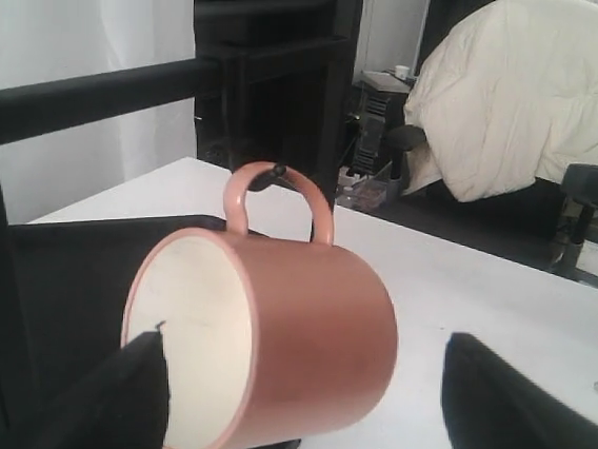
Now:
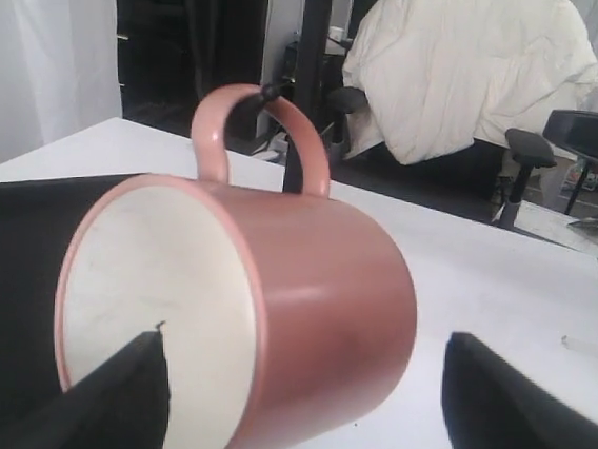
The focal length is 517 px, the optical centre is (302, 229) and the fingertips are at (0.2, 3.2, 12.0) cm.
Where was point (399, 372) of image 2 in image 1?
[381, 391]
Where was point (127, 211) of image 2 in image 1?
[176, 253]
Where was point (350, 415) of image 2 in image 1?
[338, 422]
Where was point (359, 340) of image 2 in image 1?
[340, 359]
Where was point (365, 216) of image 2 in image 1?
[360, 261]
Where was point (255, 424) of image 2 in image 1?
[250, 414]
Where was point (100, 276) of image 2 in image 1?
[155, 300]
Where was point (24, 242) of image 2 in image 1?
[103, 271]
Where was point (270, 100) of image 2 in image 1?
[280, 175]
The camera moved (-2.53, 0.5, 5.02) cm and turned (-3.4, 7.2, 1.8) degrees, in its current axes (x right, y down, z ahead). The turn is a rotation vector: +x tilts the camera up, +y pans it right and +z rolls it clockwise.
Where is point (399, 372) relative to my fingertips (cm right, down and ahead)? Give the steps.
Same point in image 1: (381, 391)
Lens distortion: small
Without the rotation = (381, 391) rotated by (3.4, -7.2, -1.8) degrees = (319, 355)
Disparity in x = 319 - 399 = -80 px
Pixels from centre = 319 - 302 = 17 px
Depth = (focal length × move right - pixels from centre × move ahead) / disparity = (517 × (-2.53) - 17 × 5.02) / (-80) = (-1308.01 - 85.34) / (-80) = -1393.35 / (-80) = 17.4 cm
Right of the camera = (x - centre x) × depth / focal length = (399 - 302) × 17.4 / 517 = 3.3 cm
Down from the camera = (y - centre y) × depth / focal length = (372 - 229) × 17.4 / 517 = 4.8 cm
Offset = (right, down, depth) - fingertips = (3.3, 4.8, 17.4) - (0.2, 3.2, 12.0) = (3.1, 1.6, 5.4) cm
Would the fingertips close on that exact spot? no
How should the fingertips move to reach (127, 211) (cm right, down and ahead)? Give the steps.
Same point in image 1: (176, 253)
Lens distortion: small
Without the rotation = (176, 253) rotated by (3.4, -7.2, -1.8) degrees = (105, 228)
Disparity in x = 105 - 127 = -22 px
Pixels from centre = 105 - 302 = -197 px
Depth = (focal length × move right - pixels from centre × move ahead) / disparity = (517 × (-2.53) - (-197) × 5.02) / (-22) = (-1308.01 - (-988.94)) / (-22) = -319.07 / (-22) = 14.5 cm
Right of the camera = (x - centre x) × depth / focal length = (127 - 302) × 14.5 / 517 = -4.9 cm
Down from the camera = (y - centre y) × depth / focal length = (211 - 229) × 14.5 / 517 = -0.5 cm
Offset = (right, down, depth) - fingertips = (-4.9, -0.5, 14.5) - (0.2, 3.2, 12.0) = (-5.1, -3.7, 2.5) cm
Would the fingertips close on that exact spot? no
